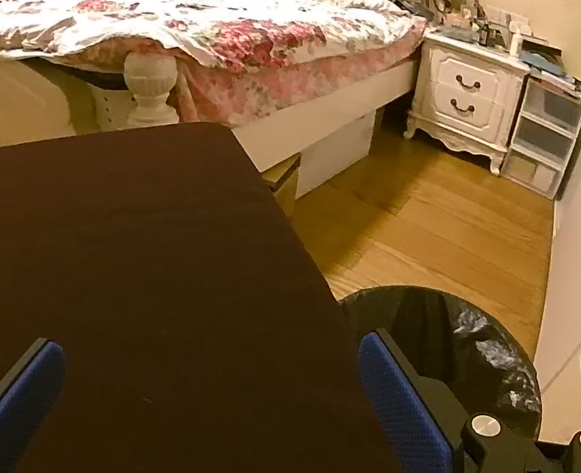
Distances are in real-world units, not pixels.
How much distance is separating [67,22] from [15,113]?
0.47 m

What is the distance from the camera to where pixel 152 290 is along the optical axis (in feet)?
0.86

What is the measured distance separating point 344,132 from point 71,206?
1304 mm

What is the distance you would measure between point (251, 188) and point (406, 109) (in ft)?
6.53

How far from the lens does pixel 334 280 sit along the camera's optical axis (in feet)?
3.84

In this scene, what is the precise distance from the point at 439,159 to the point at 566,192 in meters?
0.66

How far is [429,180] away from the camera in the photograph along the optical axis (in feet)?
5.67

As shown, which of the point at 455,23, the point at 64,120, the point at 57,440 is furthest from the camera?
the point at 455,23

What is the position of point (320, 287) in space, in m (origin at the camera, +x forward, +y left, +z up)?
(0.282, -0.020, -0.034)

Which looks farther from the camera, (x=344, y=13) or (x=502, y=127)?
(x=502, y=127)

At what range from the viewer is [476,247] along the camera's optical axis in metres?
1.39

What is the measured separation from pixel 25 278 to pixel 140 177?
0.15 meters

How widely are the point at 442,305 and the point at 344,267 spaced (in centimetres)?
74.6

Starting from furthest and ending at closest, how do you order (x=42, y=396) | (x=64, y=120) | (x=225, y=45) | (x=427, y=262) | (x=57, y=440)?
1. (x=427, y=262)
2. (x=64, y=120)
3. (x=225, y=45)
4. (x=57, y=440)
5. (x=42, y=396)

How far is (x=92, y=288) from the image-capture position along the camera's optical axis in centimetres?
25.4

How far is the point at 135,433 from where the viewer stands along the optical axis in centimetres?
18.1

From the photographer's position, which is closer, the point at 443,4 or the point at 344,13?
the point at 344,13

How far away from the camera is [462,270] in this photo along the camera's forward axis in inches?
50.49

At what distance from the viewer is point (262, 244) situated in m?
0.31

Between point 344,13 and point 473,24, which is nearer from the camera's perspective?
point 344,13

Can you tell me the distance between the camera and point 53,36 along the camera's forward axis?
735 mm

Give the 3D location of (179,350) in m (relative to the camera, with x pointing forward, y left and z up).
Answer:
(0.227, 0.061, -0.065)

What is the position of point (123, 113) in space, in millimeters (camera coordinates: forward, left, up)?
(793, 337, 255)
